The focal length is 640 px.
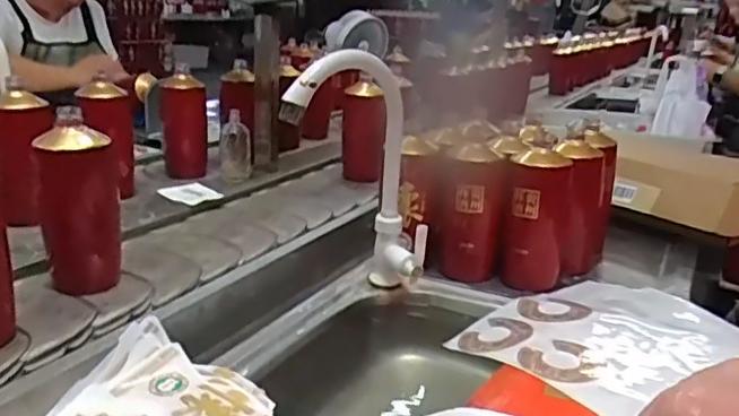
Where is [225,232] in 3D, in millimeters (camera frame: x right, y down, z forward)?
(-201, 34, 895)

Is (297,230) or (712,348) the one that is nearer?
(712,348)

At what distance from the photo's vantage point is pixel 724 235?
37.22 inches

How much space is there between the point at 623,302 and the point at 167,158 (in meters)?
0.788

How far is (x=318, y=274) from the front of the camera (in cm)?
84.4

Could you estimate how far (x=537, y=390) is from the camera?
23.25 inches

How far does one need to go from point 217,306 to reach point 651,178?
0.722 metres

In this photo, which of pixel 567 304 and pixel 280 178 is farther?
pixel 280 178

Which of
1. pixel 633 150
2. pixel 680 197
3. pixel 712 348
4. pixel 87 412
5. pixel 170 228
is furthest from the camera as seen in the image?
pixel 633 150

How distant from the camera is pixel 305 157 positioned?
1322 mm

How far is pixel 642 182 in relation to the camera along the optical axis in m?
1.026

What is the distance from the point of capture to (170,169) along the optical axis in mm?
1142

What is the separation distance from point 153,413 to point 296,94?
1.052ft

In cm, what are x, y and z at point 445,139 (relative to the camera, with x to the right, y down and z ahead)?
(10.9, -9.8, 91.7)

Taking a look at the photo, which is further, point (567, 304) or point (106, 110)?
point (106, 110)

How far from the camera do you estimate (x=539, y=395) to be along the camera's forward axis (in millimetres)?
584

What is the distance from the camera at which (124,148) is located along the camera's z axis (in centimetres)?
102.4

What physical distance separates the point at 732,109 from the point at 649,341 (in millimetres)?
1939

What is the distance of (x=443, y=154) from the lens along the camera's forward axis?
82.1 cm

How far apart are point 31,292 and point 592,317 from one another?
0.633 meters

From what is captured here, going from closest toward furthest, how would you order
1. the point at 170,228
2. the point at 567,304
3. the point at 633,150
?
the point at 567,304, the point at 170,228, the point at 633,150

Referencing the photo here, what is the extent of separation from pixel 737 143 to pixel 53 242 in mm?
2409

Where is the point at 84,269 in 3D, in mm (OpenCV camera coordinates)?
(-318, 69, 714)
